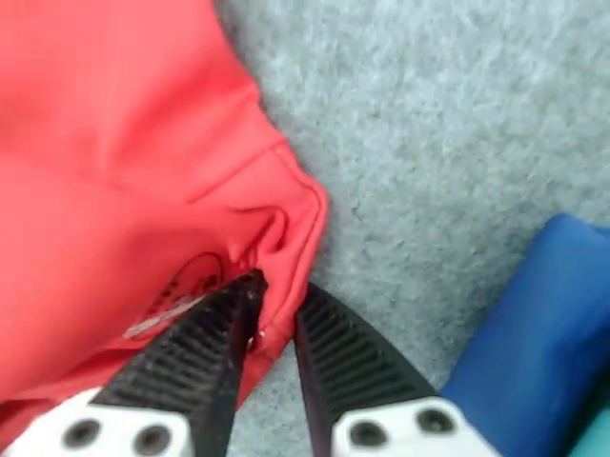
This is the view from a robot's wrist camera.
**Question:** Check: the spot at pixel (x=550, y=206) nearer than 20 centimetres to camera?
Options: Yes | No
**Answer:** Yes

**Question:** Estimate the real-world distance between the spot at pixel (x=550, y=206) and the spot at pixel (x=128, y=109).
Options: 10.7 centimetres | 7.1 centimetres
**Answer:** 10.7 centimetres

**Question:** Give the depth of the spot at pixel (x=325, y=149) relative to the camera.
Options: 20.5 centimetres | 10.7 centimetres
**Answer:** 10.7 centimetres

**Question:** what is distance between the spot at pixel (x=584, y=198) and the spot at pixel (x=468, y=69)
Options: 9.5 centimetres | 4.6 centimetres | 40.6 centimetres | 19.7 centimetres
**Answer:** 4.6 centimetres

